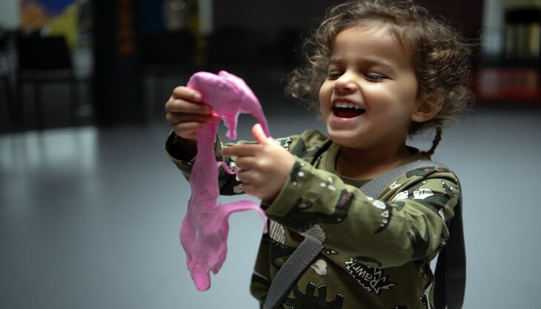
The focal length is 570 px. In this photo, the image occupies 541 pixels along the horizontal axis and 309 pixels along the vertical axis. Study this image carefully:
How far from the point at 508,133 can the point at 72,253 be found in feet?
12.2

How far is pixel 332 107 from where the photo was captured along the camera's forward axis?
944mm

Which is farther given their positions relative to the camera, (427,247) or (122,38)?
(122,38)

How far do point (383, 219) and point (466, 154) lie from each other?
3191 mm

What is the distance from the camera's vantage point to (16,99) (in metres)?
5.25

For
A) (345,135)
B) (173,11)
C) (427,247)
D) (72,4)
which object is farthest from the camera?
(173,11)

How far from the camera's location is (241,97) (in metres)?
0.74

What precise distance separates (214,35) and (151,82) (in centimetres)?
192

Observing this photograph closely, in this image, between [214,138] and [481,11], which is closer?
[214,138]

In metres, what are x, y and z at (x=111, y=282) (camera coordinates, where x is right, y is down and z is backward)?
(-0.47, 0.38, -1.71)

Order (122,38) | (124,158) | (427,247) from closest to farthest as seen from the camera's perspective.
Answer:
(427,247) → (124,158) → (122,38)

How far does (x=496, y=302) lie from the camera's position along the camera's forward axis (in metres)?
1.57

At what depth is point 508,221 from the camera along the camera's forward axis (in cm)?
229

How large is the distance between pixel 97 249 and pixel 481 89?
559 cm

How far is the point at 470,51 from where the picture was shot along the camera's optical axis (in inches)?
43.9

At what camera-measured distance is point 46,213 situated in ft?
7.89

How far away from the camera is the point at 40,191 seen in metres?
2.76

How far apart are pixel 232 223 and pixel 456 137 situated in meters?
2.60

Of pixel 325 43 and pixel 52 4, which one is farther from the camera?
pixel 52 4

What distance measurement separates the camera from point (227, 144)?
1.00m

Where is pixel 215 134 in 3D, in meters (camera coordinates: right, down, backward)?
(-0.08, -0.03, -0.86)

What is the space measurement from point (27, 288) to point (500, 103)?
235 inches

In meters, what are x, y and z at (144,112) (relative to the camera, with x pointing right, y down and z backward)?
(-1.19, -0.40, -5.45)
